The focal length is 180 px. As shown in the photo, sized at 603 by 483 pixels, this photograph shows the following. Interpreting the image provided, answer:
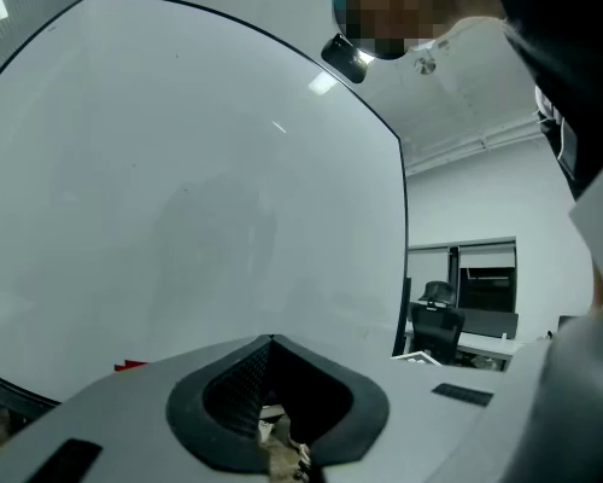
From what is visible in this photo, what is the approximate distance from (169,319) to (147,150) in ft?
0.697

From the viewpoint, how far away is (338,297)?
1.110 ft

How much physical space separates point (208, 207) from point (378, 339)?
477mm

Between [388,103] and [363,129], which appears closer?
[363,129]

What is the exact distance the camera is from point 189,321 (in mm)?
182

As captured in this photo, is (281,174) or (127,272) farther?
(281,174)

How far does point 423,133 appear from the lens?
2.085m

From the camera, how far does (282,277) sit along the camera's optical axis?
0.268 meters

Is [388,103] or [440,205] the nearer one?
[388,103]

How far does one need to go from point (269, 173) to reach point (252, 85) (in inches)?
7.20

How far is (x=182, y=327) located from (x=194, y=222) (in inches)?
5.14

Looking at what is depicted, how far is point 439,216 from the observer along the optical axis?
2.257 meters

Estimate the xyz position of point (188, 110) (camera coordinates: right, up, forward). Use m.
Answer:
(-0.155, 0.192, 0.197)

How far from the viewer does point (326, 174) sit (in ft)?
1.134

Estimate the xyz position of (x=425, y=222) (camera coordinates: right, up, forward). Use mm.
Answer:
(1758, 264, 2392)

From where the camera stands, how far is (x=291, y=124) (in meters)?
0.306

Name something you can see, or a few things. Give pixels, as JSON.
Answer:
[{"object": "office chair", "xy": [439, 312]}]

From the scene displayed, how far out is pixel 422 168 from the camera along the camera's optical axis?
7.834 feet
